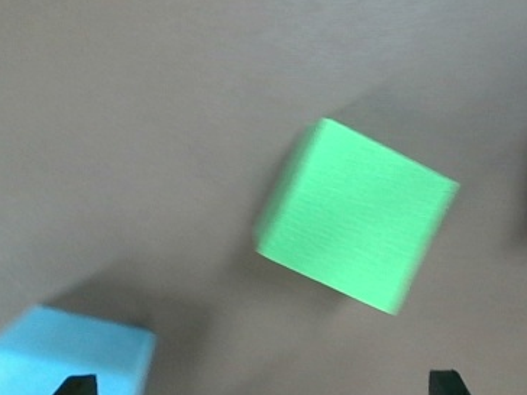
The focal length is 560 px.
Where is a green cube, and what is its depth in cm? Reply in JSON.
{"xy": [353, 211], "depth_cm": 22.3}
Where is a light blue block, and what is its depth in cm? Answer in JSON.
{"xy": [48, 346], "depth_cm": 23.1}
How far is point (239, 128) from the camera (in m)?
0.277
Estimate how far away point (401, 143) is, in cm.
28.5
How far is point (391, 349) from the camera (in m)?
0.291
